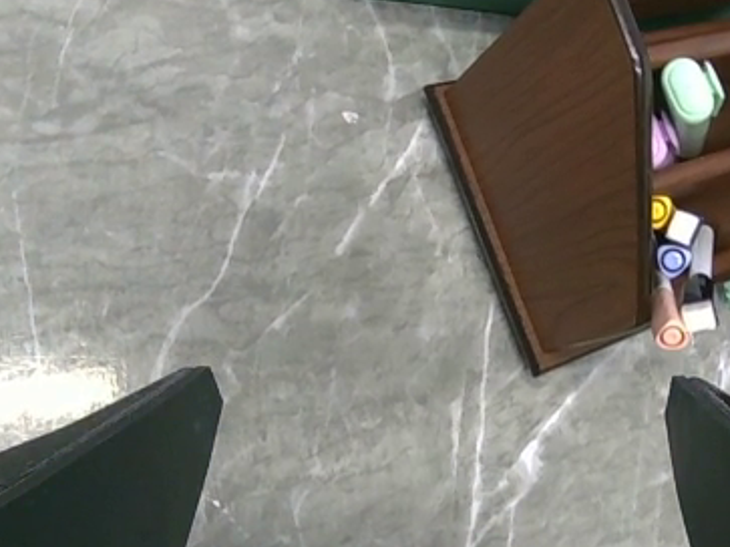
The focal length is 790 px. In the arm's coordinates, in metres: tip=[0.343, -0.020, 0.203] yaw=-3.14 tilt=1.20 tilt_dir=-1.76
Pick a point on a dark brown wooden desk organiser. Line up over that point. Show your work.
Dark brown wooden desk organiser: pixel (543, 125)
Going straight down, the gripper lands at: (249, 456)
Error right in the picture ≈ 0.089 m
Error up in the picture ≈ 0.129 m
Picture right, in the arm's axes = (cos(yaw), sin(yaw)) = (cos(-3.14), sin(-3.14)) = (-1.000, -0.002)
Picture up, in the arm's axes = (-sin(yaw), cos(yaw)) = (0.002, -1.000)
Move = error right * picture right + error up * picture up = 0.089 * (-1.000, -0.002) + 0.129 * (0.002, -1.000) = (-0.089, -0.129) m
New position = tip + move = (0.343, -0.020) + (-0.089, -0.129) = (0.254, -0.149) m
Length of the move = sqrt((-0.089)^2 + (-0.129)^2) = 0.157 m
Lined up already (within 0.02 m)? 0.157 >= 0.02, so no
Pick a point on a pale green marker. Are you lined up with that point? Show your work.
Pale green marker: pixel (690, 85)
Going straight down, the gripper lands at: (249, 456)
Error right in the picture ≈ 0.111 m
Error up in the picture ≈ 0.121 m
Picture right, in the arm's axes = (cos(yaw), sin(yaw)) = (cos(-3.14), sin(-3.14)) = (-1.000, -0.002)
Picture up, in the arm's axes = (-sin(yaw), cos(yaw)) = (0.002, -1.000)
Move = error right * picture right + error up * picture up = 0.111 * (-1.000, -0.002) + 0.121 * (0.002, -1.000) = (-0.111, -0.121) m
New position = tip + move = (0.343, -0.020) + (-0.111, -0.121) = (0.232, -0.141) m
Length of the move = sqrt((-0.111)^2 + (-0.121)^2) = 0.164 m
Lined up (within 0.02 m)? 0.164 >= 0.02, so no
